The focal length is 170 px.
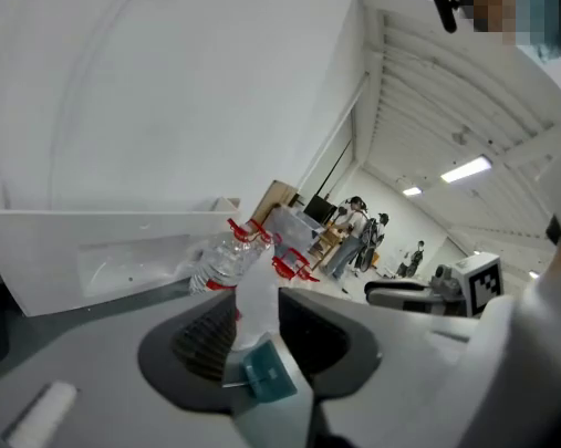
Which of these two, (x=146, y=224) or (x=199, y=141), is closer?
(x=146, y=224)

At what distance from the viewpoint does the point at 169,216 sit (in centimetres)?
48.7

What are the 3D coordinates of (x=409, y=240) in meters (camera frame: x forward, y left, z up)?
(4.052, -3.499, -0.498)

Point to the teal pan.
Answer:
(265, 373)

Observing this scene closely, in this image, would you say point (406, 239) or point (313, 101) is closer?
point (313, 101)

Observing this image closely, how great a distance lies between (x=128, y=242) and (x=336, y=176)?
3.958m

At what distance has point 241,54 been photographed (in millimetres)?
459

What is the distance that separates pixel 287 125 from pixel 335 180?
3.223 meters

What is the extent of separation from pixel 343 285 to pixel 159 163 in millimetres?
2923

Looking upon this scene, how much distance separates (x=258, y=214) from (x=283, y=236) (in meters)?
0.307

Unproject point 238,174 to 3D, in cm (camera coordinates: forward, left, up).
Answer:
(94.0, 24.6, 29.4)

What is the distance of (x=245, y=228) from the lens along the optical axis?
0.697 meters

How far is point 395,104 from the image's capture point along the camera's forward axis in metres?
1.724

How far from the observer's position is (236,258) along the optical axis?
0.730 metres

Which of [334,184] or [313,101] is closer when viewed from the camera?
[313,101]

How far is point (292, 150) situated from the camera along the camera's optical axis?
1256 mm

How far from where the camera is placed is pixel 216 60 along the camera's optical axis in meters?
0.411

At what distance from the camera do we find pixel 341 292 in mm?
2468
